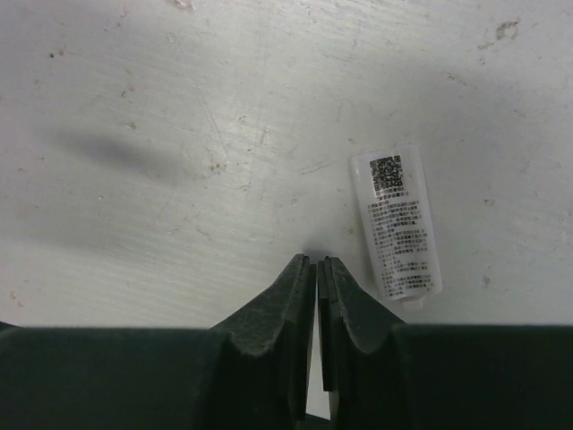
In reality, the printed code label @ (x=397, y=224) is 25 mm wide.
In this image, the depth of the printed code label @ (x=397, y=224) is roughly 144 mm.
